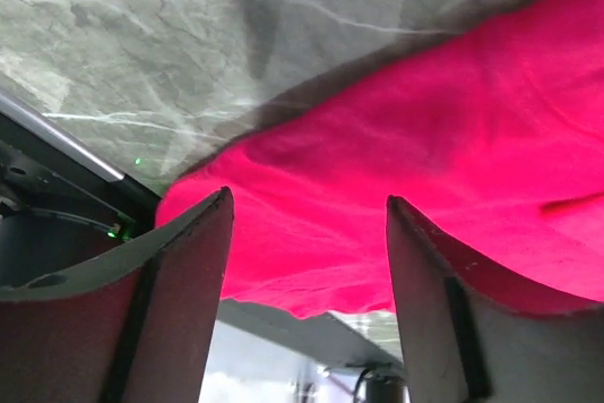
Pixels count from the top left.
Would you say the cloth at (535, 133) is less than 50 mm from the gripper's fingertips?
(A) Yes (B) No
(B)

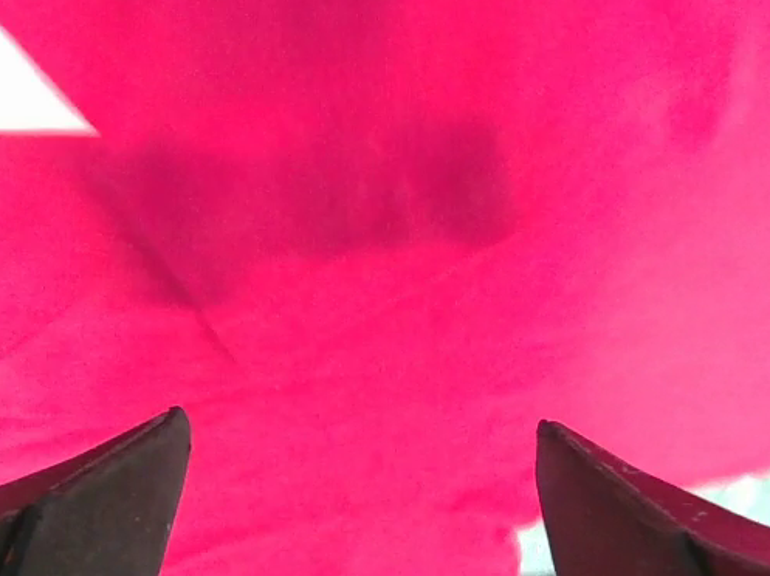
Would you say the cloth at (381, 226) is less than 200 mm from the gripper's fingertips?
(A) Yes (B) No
(A)

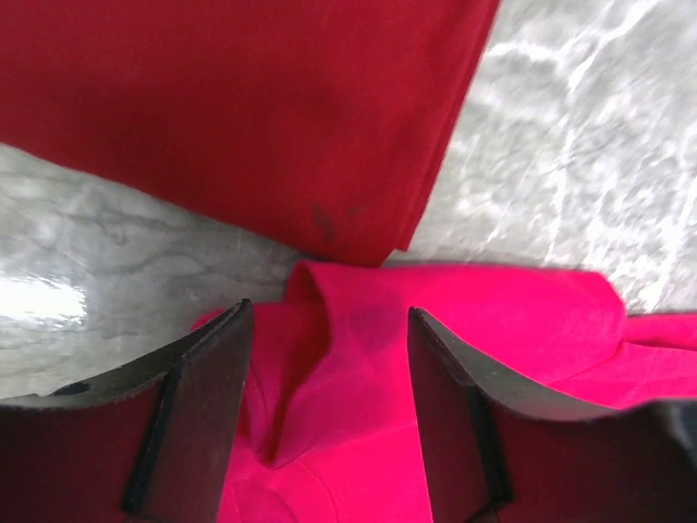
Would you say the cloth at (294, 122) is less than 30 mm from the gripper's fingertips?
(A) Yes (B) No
(B)

